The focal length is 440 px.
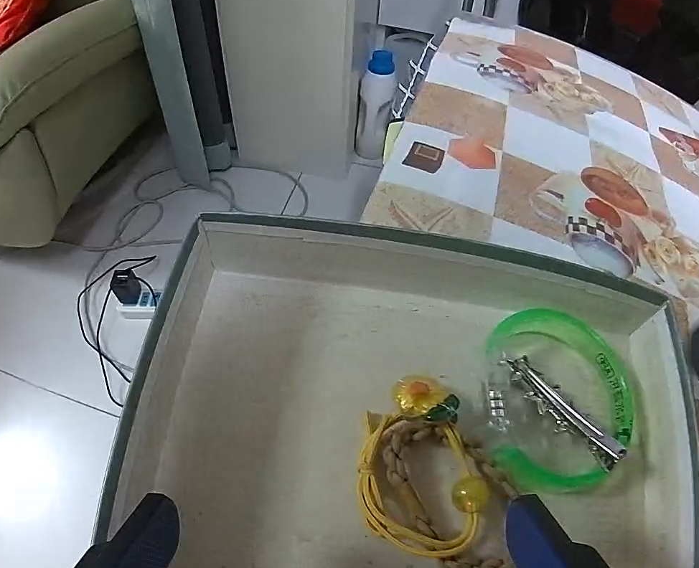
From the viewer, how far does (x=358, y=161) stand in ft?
3.576

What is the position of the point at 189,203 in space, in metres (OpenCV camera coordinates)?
(-0.375, -0.204, 0.997)

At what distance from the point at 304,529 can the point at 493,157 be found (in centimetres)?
23.2

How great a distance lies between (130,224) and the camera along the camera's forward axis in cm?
96.1

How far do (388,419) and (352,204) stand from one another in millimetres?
893

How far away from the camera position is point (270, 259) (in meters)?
0.185

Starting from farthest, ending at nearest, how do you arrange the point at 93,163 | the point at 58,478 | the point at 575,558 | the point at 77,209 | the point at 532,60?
the point at 77,209, the point at 93,163, the point at 58,478, the point at 532,60, the point at 575,558

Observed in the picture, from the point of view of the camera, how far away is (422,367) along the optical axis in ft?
0.563

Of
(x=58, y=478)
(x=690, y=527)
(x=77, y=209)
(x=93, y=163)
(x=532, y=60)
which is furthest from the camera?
(x=77, y=209)

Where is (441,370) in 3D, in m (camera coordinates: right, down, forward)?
(0.037, 0.034, 0.172)

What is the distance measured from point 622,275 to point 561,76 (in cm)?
23.0

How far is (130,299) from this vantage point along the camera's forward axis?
0.796 metres

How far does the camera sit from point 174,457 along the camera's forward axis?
14.5 cm

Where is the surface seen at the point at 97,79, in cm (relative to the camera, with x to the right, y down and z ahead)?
(-46.0, -41.3, 67.7)

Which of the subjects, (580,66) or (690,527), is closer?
(690,527)

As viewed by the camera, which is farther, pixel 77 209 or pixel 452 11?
pixel 77 209

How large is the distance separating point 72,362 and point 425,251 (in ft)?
2.761

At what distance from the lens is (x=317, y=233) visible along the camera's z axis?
173mm

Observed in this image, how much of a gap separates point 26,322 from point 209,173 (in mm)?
544

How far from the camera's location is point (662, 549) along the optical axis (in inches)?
4.83

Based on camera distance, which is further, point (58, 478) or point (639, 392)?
point (58, 478)

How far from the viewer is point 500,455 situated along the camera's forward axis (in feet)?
0.479

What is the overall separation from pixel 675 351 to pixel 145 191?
3.652 feet
